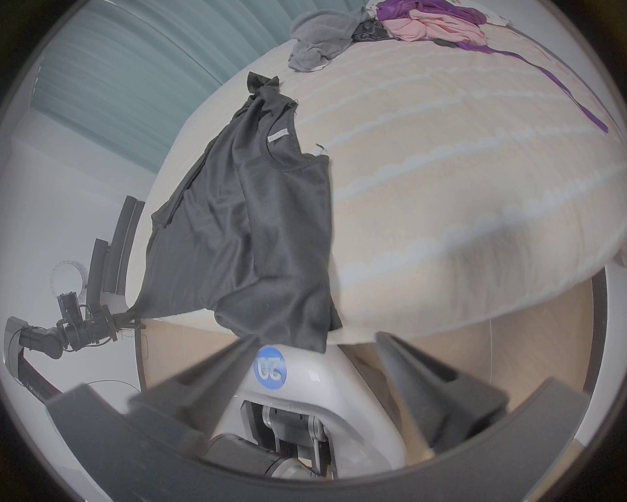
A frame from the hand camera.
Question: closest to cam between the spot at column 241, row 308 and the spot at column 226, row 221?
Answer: the spot at column 241, row 308

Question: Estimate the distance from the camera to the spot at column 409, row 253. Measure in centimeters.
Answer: 11.7 cm

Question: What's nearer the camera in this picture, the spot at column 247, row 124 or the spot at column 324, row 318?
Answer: the spot at column 324, row 318

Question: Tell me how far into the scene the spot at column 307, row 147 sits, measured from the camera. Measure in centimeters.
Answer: 19.4 cm

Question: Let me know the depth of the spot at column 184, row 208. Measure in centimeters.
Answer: 32.3 cm

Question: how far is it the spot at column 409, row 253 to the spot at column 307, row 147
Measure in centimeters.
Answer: 17.3 cm

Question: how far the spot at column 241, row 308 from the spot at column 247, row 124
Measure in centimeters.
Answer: 32.8 cm

